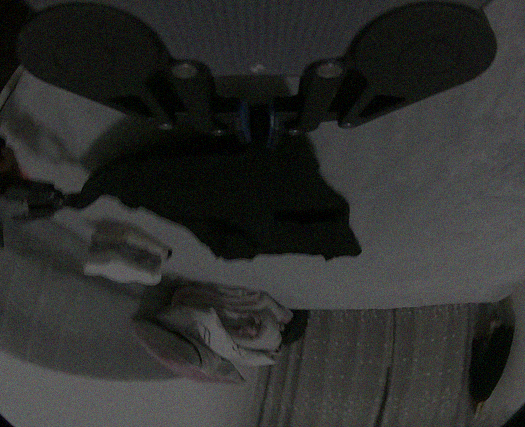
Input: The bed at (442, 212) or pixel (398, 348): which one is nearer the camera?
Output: bed at (442, 212)
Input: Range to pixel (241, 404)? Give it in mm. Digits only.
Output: 1998
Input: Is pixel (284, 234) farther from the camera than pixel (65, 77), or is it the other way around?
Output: pixel (284, 234)
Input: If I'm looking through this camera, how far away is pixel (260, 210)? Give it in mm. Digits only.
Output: 361
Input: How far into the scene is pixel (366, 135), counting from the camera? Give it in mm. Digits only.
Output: 212
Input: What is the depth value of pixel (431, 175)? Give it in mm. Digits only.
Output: 235
